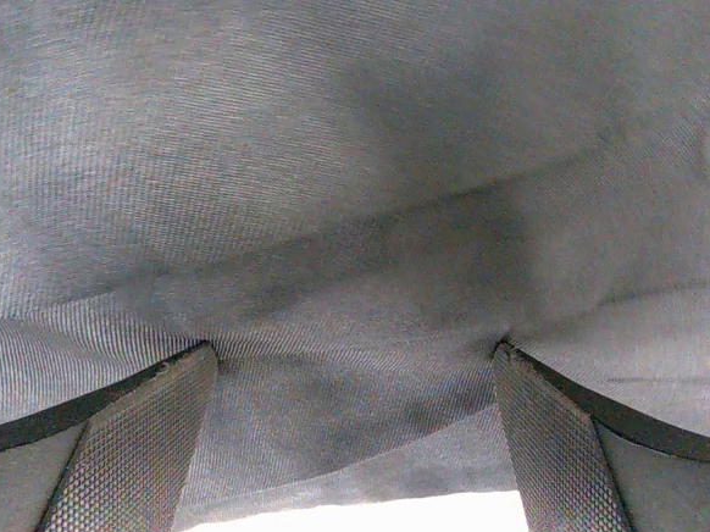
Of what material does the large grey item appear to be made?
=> It appears to be made of a finely ribbed woven fabric.
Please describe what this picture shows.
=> The picture shows a close view of grey, creased fabric filling most of the frame, with the two textured fingers of a gripper pressing against it and a bright white area at the bottom.
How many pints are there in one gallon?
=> Eight pints
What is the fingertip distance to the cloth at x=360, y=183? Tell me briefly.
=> approx 0.060 m
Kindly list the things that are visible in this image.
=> Grey fabric, two gripper fingers, a white surface
